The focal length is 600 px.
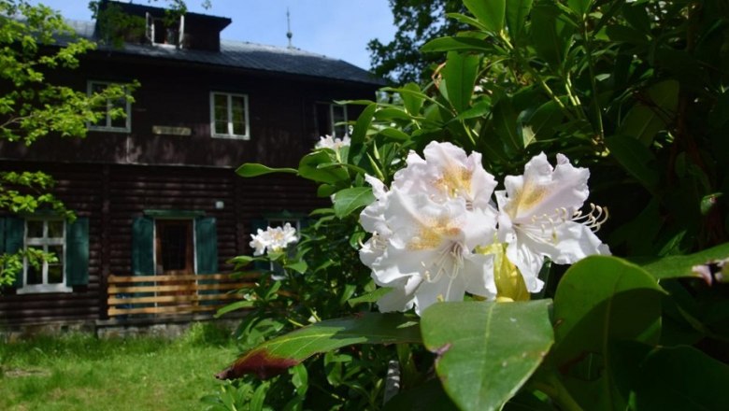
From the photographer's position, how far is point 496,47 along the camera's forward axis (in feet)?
3.17

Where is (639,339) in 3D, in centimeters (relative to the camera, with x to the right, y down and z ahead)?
(26, 13, 57)

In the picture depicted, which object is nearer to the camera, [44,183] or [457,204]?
[457,204]

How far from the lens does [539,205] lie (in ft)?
2.18

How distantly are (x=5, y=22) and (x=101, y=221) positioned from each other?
4529mm

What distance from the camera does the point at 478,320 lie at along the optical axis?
467 mm

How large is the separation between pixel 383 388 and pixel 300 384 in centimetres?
33

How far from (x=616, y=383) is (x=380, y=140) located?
717 mm

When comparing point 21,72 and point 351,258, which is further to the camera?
point 21,72

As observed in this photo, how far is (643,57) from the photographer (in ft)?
3.38

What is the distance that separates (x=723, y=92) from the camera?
81 cm

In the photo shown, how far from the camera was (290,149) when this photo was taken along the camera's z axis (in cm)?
1355

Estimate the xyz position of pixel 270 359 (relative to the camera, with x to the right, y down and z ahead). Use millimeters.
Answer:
(-103, 168, 658)

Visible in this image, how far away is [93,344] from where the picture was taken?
9914mm

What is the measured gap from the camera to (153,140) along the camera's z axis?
40.6 feet

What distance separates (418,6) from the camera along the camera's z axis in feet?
45.8

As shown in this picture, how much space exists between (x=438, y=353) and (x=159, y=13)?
602 inches

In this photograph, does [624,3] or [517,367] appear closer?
[517,367]

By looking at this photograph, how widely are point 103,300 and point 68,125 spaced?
14.2 feet

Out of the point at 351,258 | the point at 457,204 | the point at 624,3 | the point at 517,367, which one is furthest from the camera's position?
the point at 351,258

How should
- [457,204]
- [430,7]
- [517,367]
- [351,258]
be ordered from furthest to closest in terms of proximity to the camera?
1. [430,7]
2. [351,258]
3. [457,204]
4. [517,367]

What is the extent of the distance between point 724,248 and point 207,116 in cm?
1323

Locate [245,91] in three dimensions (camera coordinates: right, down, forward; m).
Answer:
(-2.68, -2.57, 13.53)
